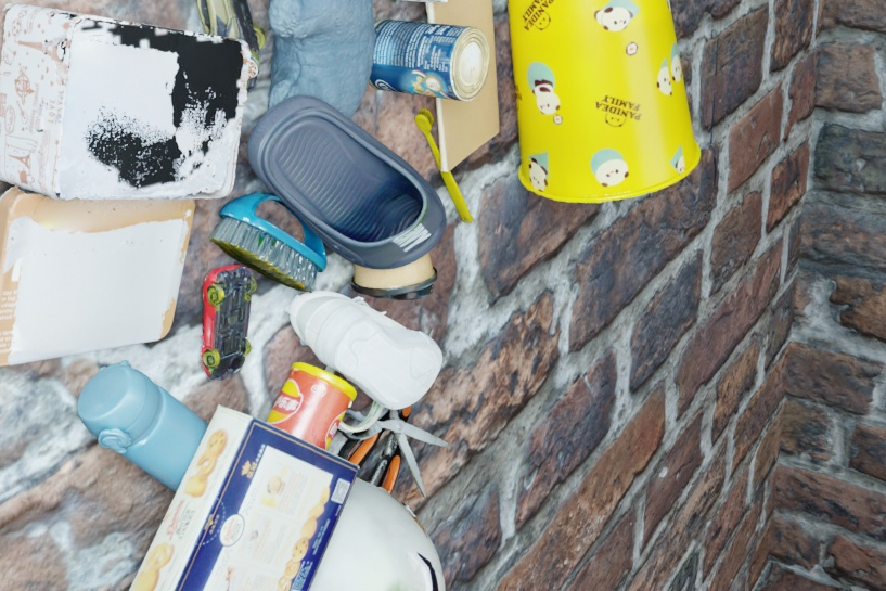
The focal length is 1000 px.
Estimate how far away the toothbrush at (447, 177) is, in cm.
117.5
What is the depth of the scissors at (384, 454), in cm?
112.7
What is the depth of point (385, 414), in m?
1.167
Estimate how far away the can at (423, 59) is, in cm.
101.5
